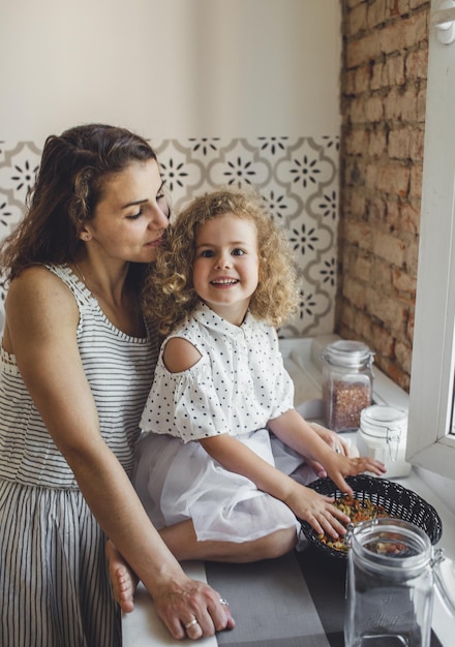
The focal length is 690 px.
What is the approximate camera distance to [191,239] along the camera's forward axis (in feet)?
4.24

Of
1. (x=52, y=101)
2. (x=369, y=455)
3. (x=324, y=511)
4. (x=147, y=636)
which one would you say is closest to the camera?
(x=147, y=636)

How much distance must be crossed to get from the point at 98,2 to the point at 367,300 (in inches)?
41.4

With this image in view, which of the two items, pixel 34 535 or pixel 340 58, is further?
pixel 340 58

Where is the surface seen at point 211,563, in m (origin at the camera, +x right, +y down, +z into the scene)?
(-0.03, 0.41, 1.18)

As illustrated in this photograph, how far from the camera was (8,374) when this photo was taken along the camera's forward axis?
1.29 meters

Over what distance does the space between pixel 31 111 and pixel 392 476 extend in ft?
4.21

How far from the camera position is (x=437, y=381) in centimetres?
128

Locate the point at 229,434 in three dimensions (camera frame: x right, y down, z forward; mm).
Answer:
(3, 204, 1264)

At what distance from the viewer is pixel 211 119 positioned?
6.22ft

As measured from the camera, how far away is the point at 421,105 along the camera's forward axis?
4.91 feet

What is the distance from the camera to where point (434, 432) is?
1297 millimetres

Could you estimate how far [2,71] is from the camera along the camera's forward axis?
5.82 ft

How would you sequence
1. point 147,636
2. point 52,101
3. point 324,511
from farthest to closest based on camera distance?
point 52,101
point 324,511
point 147,636

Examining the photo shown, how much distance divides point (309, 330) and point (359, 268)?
0.27 meters

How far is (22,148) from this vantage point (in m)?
1.83

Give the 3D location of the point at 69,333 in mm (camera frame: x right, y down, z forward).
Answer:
(-272, 17, 1187)

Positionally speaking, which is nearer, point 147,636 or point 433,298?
point 147,636

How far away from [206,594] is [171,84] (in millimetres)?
1335

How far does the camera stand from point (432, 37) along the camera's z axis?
1167mm

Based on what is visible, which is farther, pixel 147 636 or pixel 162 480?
pixel 162 480

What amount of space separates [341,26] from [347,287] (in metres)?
0.73

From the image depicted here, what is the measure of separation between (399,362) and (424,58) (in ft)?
2.33
